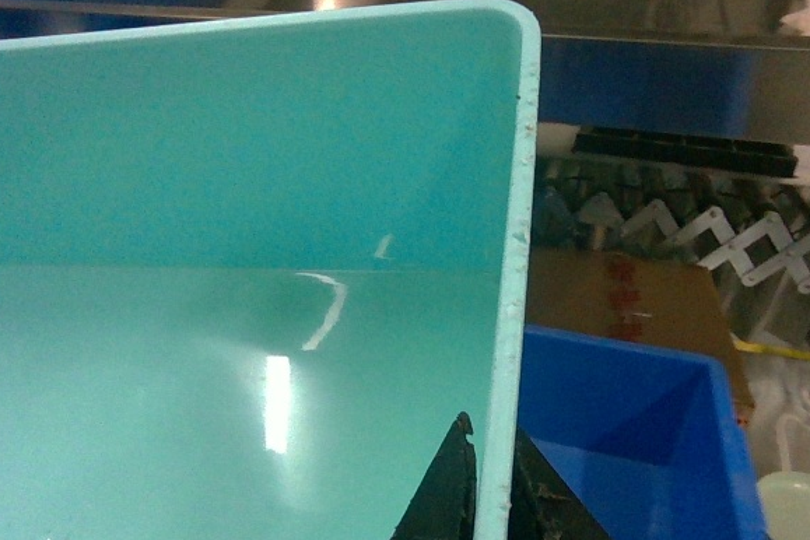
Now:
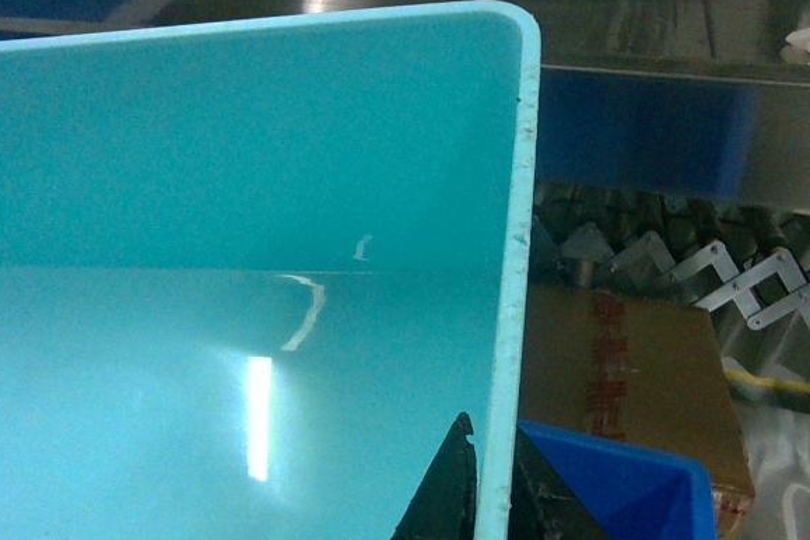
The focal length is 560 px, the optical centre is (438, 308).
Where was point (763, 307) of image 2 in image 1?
[755, 265]
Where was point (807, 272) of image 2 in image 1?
[794, 232]
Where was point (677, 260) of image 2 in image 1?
[680, 225]
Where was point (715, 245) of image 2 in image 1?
[713, 210]
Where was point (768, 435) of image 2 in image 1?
[763, 378]
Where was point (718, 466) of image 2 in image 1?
hidden
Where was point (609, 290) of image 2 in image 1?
[620, 252]
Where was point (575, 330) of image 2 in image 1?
[594, 285]
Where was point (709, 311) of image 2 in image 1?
[709, 269]
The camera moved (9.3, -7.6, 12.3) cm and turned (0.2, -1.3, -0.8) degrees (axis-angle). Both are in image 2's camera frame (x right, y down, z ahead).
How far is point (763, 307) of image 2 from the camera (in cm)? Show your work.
In image 1: (755, 265)
Lens distortion: small
Corrected for the turn = (755, 265) rotated by (-0.2, 1.3, 0.8) degrees = (772, 271)
Parallax in y = 271 - 307 = -36 px
Pixels from centre = 271 - 308 = -37 px
Depth = (focal length * move down - pixels from centre * move ahead) / parallax = (560 * (-7.6) - (-37) * 12.3) / (-36) = (-4256 - (-455.1)) / (-36) = -3800.9 / (-36) = 105.6 cm
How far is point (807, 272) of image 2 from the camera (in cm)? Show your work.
In image 1: (794, 232)
Lens distortion: small
Corrected for the turn = (794, 232) rotated by (-0.2, 1.3, 0.8) degrees = (813, 238)
Parallax in y = 238 - 272 = -34 px
Pixels from centre = 238 - 308 = -70 px
Depth = (focal length * move down - pixels from centre * move ahead) / parallax = (560 * (-7.6) - (-70) * 12.3) / (-34) = (-4256 - (-861)) / (-34) = -3395 / (-34) = 99.9 cm
